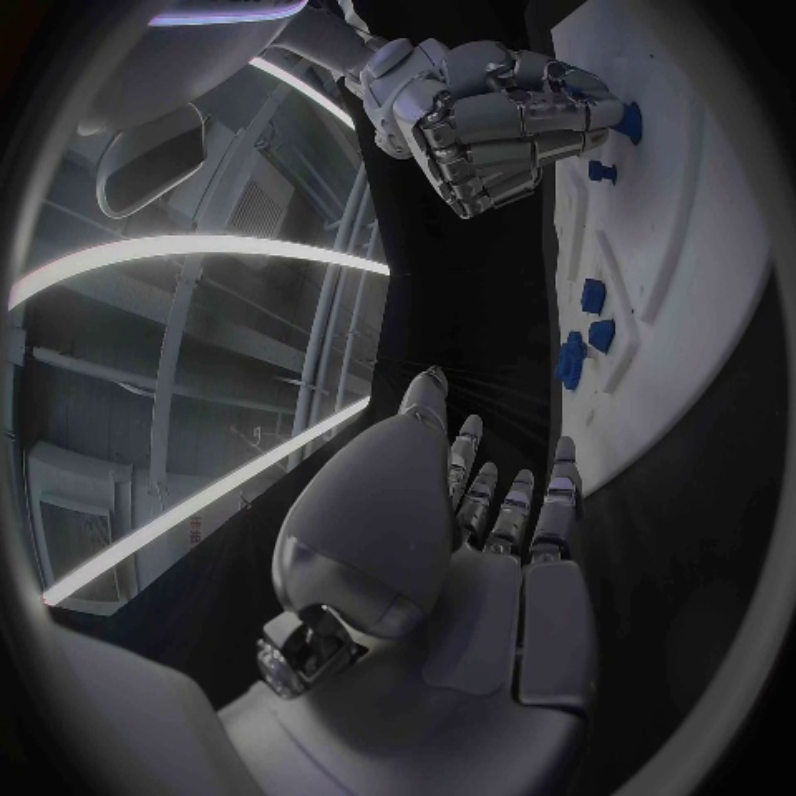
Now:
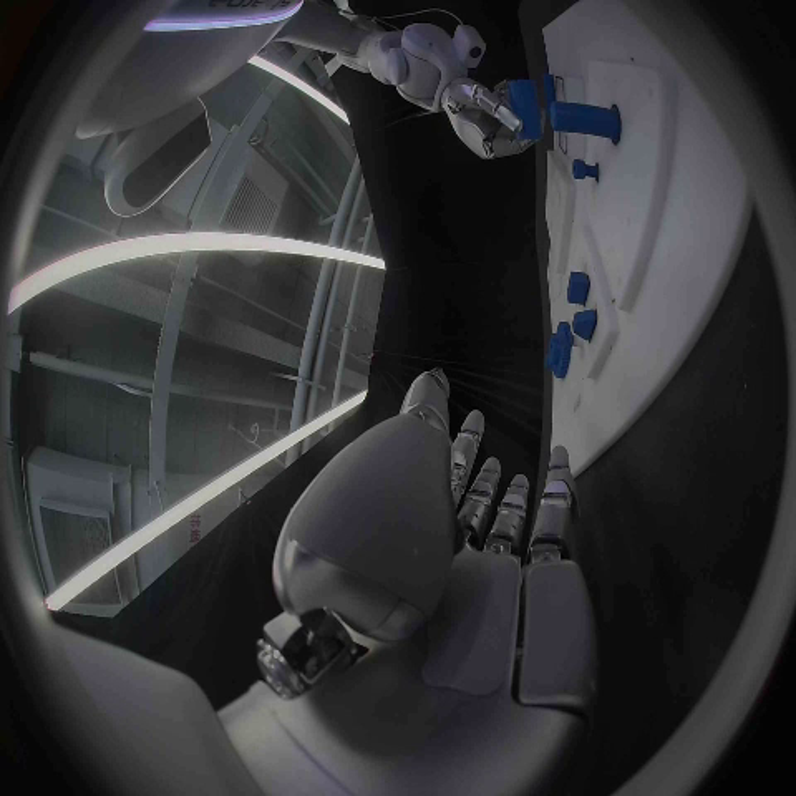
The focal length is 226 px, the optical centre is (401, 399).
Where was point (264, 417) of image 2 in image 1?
[267, 420]
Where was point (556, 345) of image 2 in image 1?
[567, 356]
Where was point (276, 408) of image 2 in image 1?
[278, 412]
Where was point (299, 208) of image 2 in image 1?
[304, 212]
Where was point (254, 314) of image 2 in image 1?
[258, 317]
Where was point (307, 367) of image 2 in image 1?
[310, 371]
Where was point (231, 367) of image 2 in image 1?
[234, 370]
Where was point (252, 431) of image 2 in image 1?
[255, 435]
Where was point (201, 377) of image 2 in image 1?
[204, 379]
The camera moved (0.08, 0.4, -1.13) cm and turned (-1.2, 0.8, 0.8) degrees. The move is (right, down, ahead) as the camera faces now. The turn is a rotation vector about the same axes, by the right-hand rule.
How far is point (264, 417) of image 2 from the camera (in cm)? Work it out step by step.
Match in image 1: (267, 420)
Lens distortion: too large to triangulate
Estimated depth: about 211.0 cm
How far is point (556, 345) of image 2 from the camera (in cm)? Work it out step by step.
Match in image 1: (567, 356)
Lens distortion: too large to triangulate
Estimated depth: about 21.4 cm
